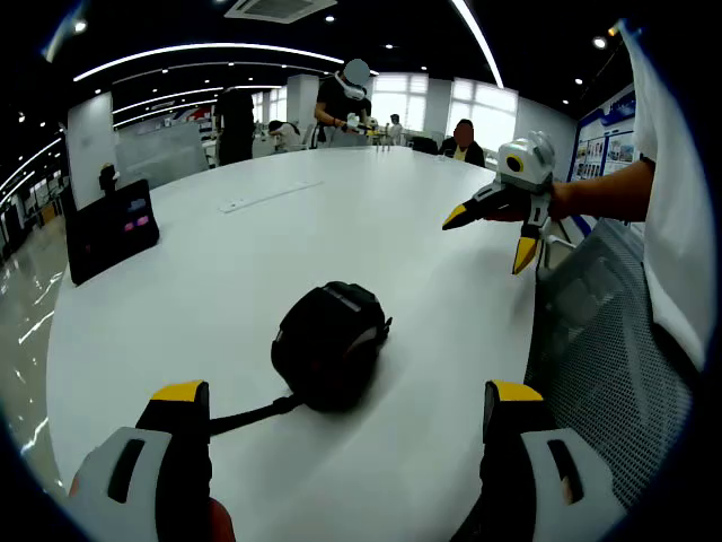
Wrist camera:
Prompt: How far is point <388, 479> from where the picture was taken in millimetres?
Response: 127 millimeters

Prompt: Point <450, 99> from point <265, 299>, distance in millimetres?
Response: 6300 millimeters

Prompt: What's the z-distance of point <450, 99> from the camera in millimetres?
Response: 4263 millimeters

Prompt: Quick check: how far is point <254, 429> from point <450, 125> in millimetres?
Response: 6345 millimeters

Prompt: What's the distance between point <501, 282> and point <284, 81> in millimetres?
Response: 7379 millimeters

Prompt: What's the depth to point <254, 429> in millimetres?
Response: 146 millimeters

Prompt: Which is more close to camera, point <501, 282> or point <284, 81>?
Response: Point <501, 282>

Prompt: what is distance of point <450, 125> to the camera
(in millimetres)
Response: 4660 millimeters

